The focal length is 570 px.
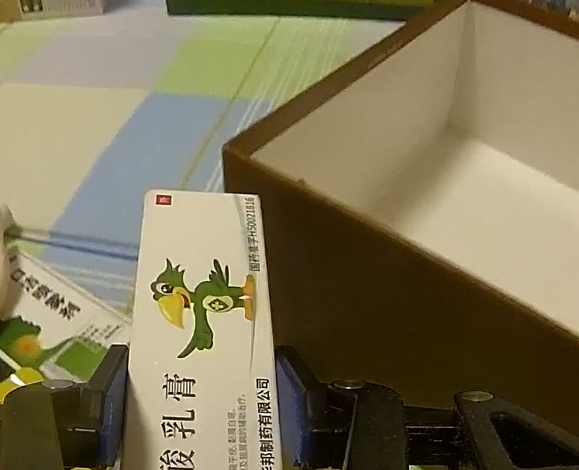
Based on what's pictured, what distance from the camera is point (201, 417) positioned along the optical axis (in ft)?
0.403

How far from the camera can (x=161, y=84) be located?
46.4 cm

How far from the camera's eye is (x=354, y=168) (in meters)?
0.310

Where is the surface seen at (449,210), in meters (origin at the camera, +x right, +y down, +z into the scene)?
(0.103, -0.015, 0.363)

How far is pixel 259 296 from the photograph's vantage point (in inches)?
5.88

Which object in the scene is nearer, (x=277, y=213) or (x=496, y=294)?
(x=496, y=294)

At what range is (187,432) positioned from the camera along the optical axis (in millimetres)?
120

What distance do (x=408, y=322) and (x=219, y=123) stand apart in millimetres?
273

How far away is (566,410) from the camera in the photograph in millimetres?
165

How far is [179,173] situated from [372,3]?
0.970 feet

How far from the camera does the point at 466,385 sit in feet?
0.627

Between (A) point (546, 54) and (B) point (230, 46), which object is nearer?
(A) point (546, 54)

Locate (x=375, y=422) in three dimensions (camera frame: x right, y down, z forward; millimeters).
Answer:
(14, 28, 85)

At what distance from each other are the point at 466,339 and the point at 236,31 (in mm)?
435

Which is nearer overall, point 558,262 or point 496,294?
point 496,294

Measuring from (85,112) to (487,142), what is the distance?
0.310 m

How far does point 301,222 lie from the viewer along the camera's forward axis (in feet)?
0.657

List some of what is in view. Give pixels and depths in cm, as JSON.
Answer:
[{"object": "table", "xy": [80, 119], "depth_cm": 42.7}, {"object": "open brown box", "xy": [545, 181], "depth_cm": 38.7}, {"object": "parrot carton", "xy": [204, 344], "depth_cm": 13.6}]
